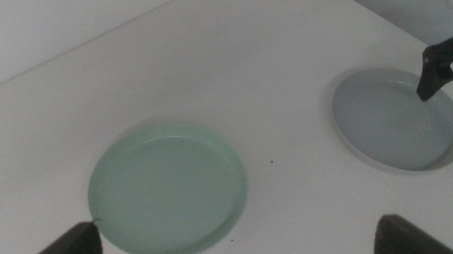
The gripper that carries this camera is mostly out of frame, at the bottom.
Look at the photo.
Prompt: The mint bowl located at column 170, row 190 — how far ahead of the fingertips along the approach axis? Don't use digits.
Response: thirty-eight centimetres

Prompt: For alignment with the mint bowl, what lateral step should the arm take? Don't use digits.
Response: left by seven centimetres

